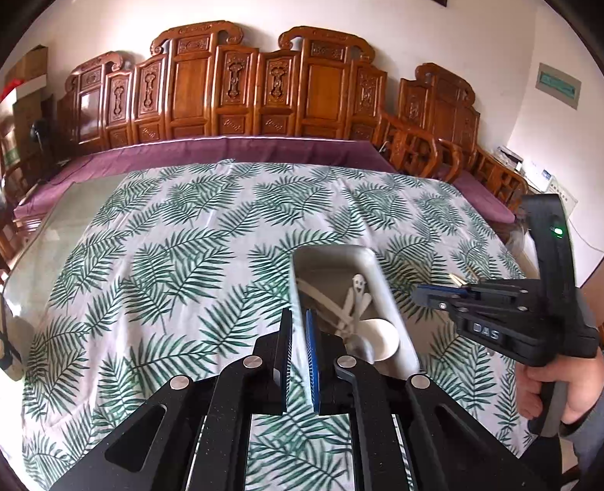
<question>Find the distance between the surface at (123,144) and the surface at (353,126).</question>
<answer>~132.4 centimeters</answer>
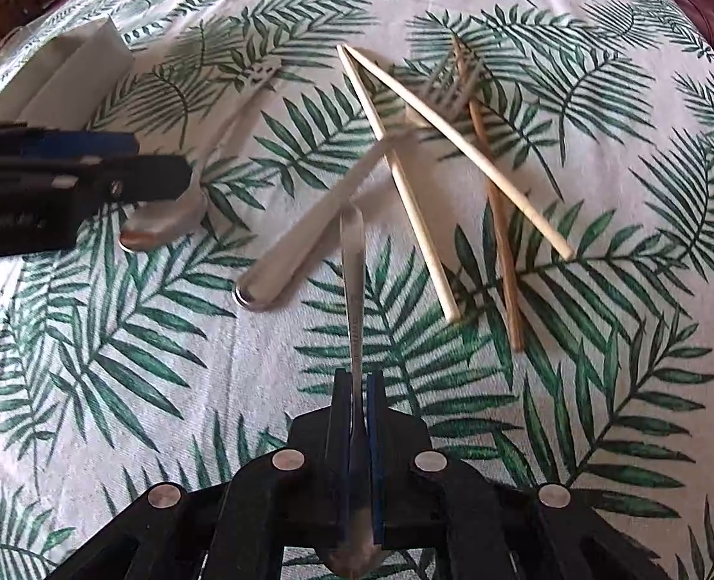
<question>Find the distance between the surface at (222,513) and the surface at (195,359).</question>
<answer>~9.7 centimeters</answer>
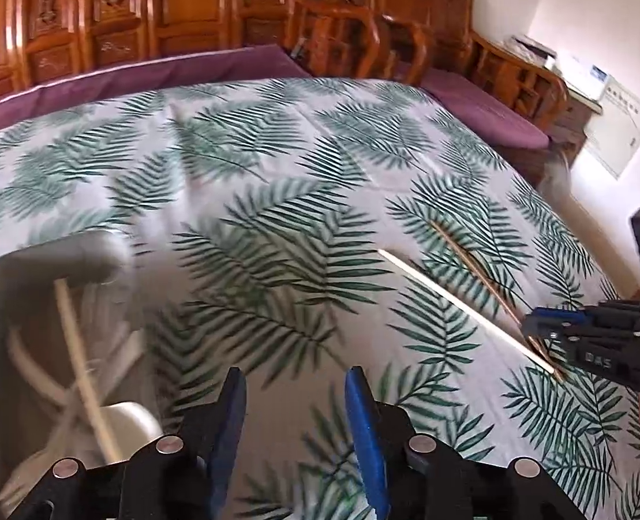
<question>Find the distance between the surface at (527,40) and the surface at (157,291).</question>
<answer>~195.4 centimeters</answer>
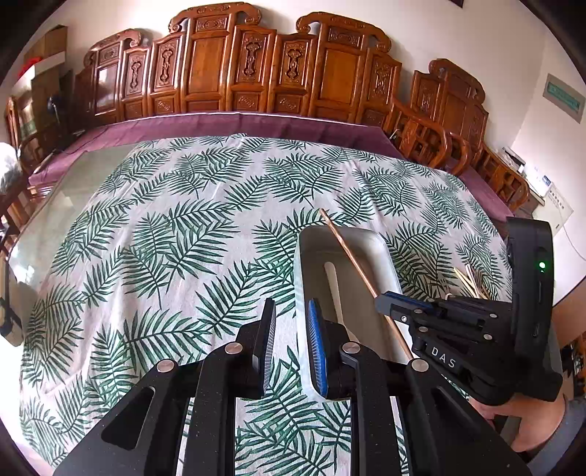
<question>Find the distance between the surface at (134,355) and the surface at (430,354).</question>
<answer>~29.2 centimeters</answer>
